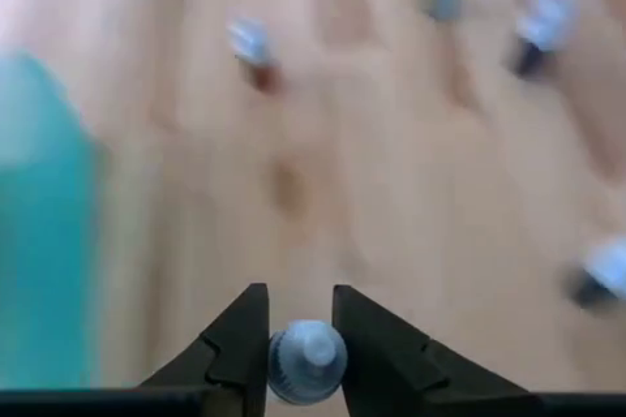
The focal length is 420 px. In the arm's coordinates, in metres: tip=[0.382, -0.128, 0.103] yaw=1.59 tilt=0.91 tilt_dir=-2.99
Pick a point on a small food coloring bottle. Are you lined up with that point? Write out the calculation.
Small food coloring bottle: at (305, 361)
Going straight down, the gripper lands at: (328, 386)
Offset right in the image ~ 0.000 m
Offset up in the image ~ -0.018 m (as if seen from straight overhead; perspective puts the point's pixel above the landing spot)
Image right, in the arm's axes = (cos(yaw), sin(yaw)) = (cos(1.59), sin(1.59)) = (-0.019, 1.000)
Image up, in the arm's axes = (-sin(yaw), cos(yaw)) = (-1.000, -0.019)
Move = offset right * image right + offset up * image up = 0.000 * (-0.019, 1.000) + (-0.018) * (-1.000, -0.019) = (0.018, 0.000) m
New position = tip + move = (0.382, -0.128) + (0.018, 0.000) = (0.400, -0.128) m
Distance to move = sqrt(0.018**2 + 0.000**2) = 0.018 m
Lined up (within 0.02 m)? 0.018 < 0.02, so yes
